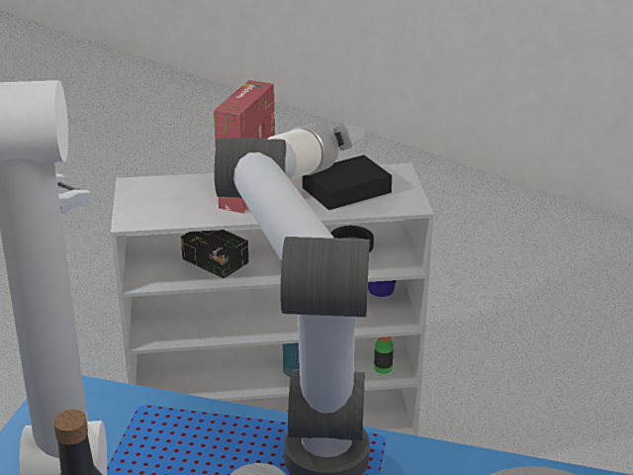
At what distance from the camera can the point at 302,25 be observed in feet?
14.182

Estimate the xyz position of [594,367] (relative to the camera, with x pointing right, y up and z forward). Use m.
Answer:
(0.807, -0.377, 2.980)

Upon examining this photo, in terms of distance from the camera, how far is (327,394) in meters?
1.228

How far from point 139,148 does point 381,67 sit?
103.4 cm

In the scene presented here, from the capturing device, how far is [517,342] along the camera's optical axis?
10.105 feet

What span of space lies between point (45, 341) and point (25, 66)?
4.191 metres

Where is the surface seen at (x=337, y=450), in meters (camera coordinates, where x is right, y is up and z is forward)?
(0.027, -0.269, 1.299)

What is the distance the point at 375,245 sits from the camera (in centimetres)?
236.4

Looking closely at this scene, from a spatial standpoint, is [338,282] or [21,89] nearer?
[21,89]

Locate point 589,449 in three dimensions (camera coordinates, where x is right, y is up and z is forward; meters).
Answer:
(0.714, -0.554, 2.686)

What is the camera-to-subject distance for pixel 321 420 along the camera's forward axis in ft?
4.130

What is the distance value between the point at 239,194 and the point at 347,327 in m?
0.351

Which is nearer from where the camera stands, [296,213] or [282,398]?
[296,213]

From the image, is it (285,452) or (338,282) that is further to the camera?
(285,452)

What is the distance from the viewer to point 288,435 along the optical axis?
1334 mm

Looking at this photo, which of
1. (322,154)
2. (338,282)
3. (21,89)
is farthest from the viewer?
(322,154)

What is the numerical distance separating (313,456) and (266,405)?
1.298 metres

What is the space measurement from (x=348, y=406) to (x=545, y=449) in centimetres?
157.4

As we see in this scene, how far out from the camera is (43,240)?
3.197 ft

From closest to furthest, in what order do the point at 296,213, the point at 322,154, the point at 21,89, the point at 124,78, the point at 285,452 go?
the point at 21,89 < the point at 296,213 < the point at 285,452 < the point at 322,154 < the point at 124,78

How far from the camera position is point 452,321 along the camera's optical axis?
317.4cm

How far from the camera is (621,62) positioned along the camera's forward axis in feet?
11.460

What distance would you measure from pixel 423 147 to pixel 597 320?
1.255 m
